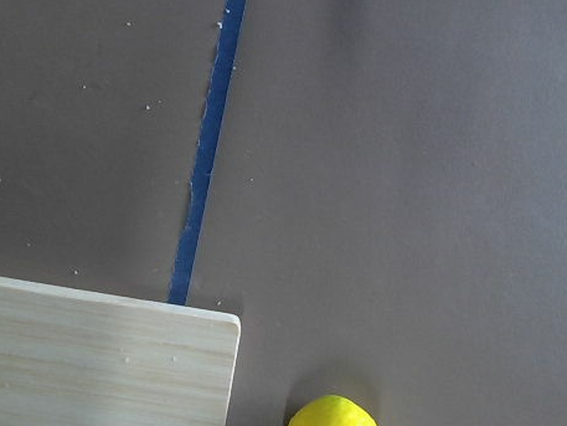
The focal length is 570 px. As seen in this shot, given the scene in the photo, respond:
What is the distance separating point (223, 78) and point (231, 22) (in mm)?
29

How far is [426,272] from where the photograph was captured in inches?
12.51

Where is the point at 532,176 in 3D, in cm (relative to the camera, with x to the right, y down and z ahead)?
(13.5, -1.9, 31.8)

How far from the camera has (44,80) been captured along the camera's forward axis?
29.2 centimetres

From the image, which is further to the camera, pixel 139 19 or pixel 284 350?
pixel 284 350

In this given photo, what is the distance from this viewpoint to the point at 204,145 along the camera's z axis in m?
0.301

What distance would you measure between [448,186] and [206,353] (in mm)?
157

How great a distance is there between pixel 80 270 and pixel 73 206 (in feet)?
0.112

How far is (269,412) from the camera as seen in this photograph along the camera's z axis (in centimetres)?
31.7

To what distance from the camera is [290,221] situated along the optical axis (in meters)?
0.309

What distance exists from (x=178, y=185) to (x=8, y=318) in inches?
4.35

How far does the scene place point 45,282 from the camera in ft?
0.986

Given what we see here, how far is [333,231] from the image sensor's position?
311mm

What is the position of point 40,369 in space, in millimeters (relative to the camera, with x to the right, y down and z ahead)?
(-126, 81, 291)

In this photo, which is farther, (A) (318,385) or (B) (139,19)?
(A) (318,385)

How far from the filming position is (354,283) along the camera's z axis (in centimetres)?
31.5

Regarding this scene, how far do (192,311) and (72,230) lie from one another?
0.077m

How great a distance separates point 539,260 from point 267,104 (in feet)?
0.563

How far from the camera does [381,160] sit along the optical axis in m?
0.310

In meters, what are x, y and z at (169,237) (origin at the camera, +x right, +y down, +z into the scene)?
(-0.061, 0.013, 0.304)
